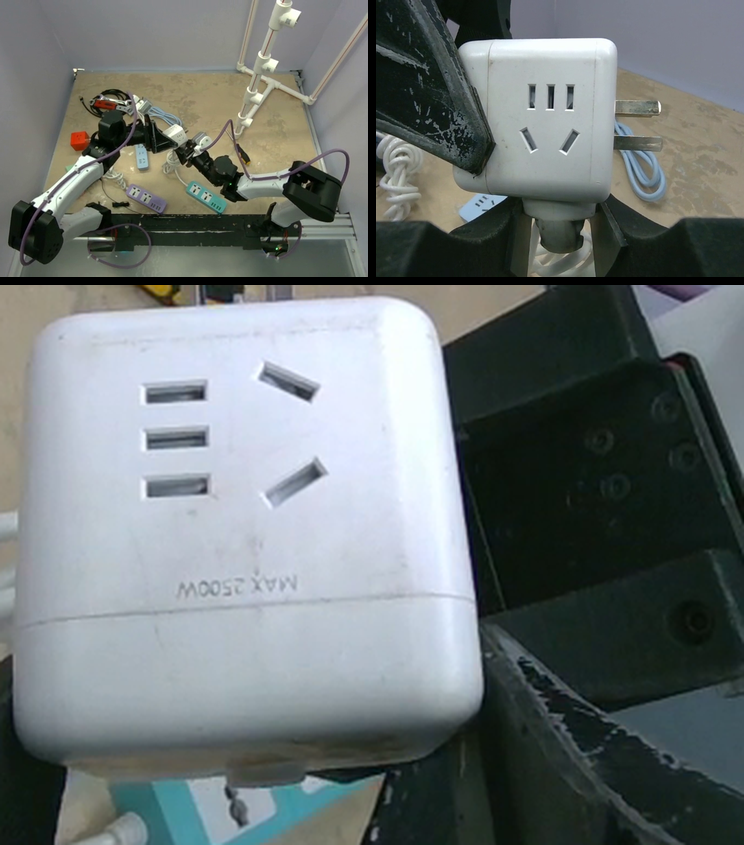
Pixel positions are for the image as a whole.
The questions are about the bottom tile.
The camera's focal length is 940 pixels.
1. Which is closer to where the photo was taken from, point <618, 683> or point <516, 485>?
That's point <618, 683>.
2. Which is closer to where the photo was taken from, point <426, 290> or point <668, 675>?
That's point <668, 675>.
3. Which is closer to where the photo was taken from, point <627, 600> or point <123, 542>?
That's point <123, 542>.
4. depth of point <496, 638>
Report lengths in millimeters.
Looks like 143 millimeters.
5. Estimate how far point <123, 542> lies from point <618, 683> in the physical scene. Report lengths in millimeters.
My estimate is 96 millimeters.
